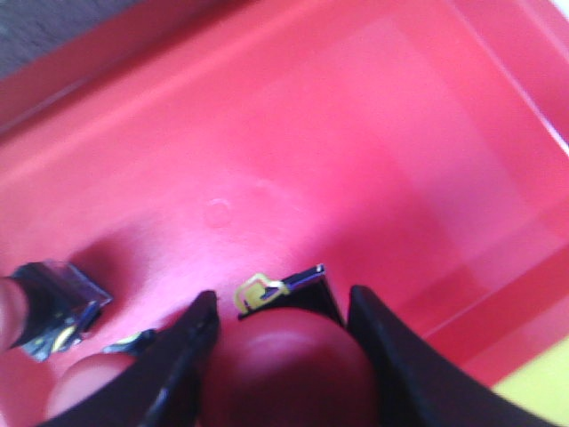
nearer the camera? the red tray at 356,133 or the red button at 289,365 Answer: The red button.
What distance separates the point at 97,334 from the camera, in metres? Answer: 0.226 metres.
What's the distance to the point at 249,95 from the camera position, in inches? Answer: 9.5 inches.
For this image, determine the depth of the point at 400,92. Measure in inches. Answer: 9.3 inches.
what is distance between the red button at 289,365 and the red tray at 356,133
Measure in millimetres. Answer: 166 millimetres.
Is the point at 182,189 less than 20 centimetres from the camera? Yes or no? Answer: No.
